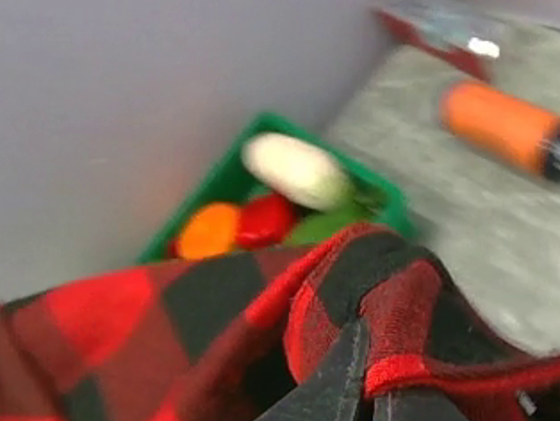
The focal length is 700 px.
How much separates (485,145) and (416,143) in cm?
10.6

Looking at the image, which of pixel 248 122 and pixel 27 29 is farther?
pixel 248 122

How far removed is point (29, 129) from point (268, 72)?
248 mm

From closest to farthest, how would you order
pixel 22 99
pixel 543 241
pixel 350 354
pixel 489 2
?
pixel 350 354, pixel 543 241, pixel 22 99, pixel 489 2

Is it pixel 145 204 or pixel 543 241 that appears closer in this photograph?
pixel 543 241

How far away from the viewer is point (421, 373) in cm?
10.5

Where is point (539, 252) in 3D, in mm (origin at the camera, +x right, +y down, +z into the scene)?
(225, 36, 582)

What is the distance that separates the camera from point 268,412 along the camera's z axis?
94 millimetres

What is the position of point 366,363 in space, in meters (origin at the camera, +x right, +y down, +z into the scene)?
(0.014, 0.025, 0.113)

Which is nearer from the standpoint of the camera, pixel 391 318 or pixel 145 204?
pixel 391 318

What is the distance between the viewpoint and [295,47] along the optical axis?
787 millimetres

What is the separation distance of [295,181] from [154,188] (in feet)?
0.56

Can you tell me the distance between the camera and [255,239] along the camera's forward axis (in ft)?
2.29

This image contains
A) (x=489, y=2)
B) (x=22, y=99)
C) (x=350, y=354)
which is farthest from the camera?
(x=489, y=2)

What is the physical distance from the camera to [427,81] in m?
0.76

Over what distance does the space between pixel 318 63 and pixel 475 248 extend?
308 mm

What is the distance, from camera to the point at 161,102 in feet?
2.40

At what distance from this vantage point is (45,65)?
2.162 ft

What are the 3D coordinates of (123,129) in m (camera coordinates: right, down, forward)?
(-0.148, -0.078, 0.724)

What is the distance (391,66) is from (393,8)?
0.07 metres

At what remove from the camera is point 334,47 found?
0.82 metres

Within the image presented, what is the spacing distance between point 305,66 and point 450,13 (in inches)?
6.77

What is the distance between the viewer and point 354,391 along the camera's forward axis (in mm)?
101
